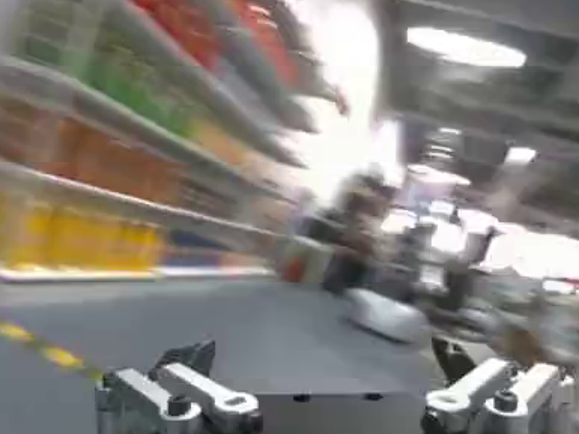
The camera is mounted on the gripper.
How far from the camera would you say the spot at <360, 307> is?
A) 2.4 metres
B) 4.2 metres
C) 7.2 metres
D) 1.4 metres
B) 4.2 metres
Of the two, the spot at <0, 248> and the spot at <384, 314>, which one is farther back?
A) the spot at <0, 248>
B) the spot at <384, 314>
B) the spot at <384, 314>
How far do you reckon the spot at <6, 143> is from the spot at <0, 248>?
0.3 metres
Need depth of the spot at <6, 143> from the camera.
A) 0.9 metres
B) 0.3 metres
C) 1.6 metres
D) 0.5 metres
C) 1.6 metres
How far from the spot at <360, 307> is the spot at <384, 314>?
A) 0.2 metres
B) 0.1 metres
A) 0.2 metres
